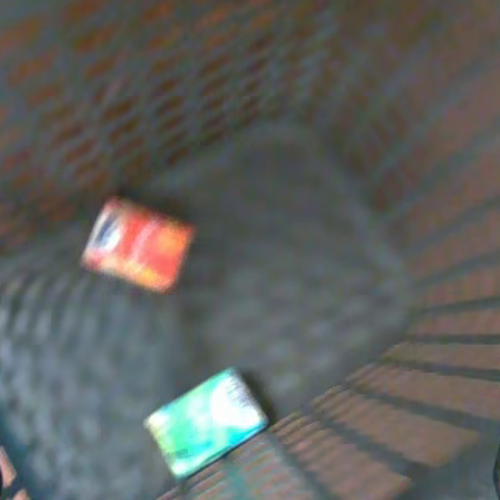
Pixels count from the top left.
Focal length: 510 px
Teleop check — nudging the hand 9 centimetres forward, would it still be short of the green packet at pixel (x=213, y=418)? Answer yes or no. yes
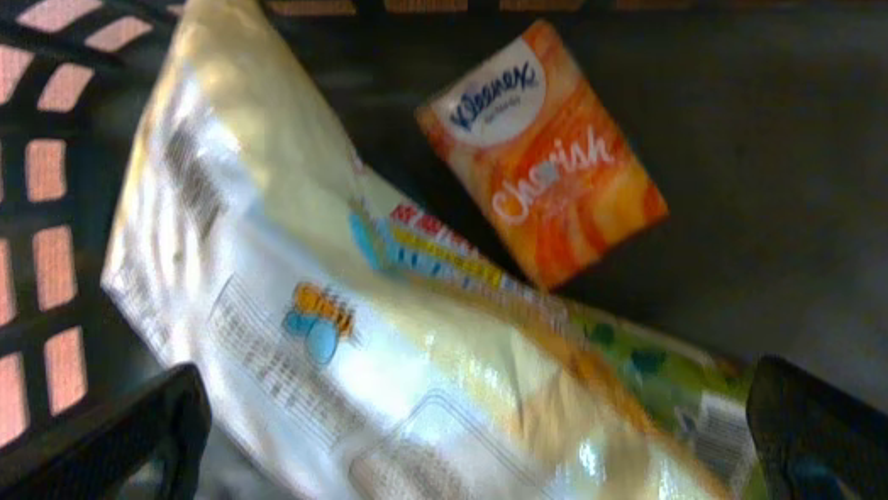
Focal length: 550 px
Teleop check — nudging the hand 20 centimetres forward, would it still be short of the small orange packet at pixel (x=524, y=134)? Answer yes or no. no
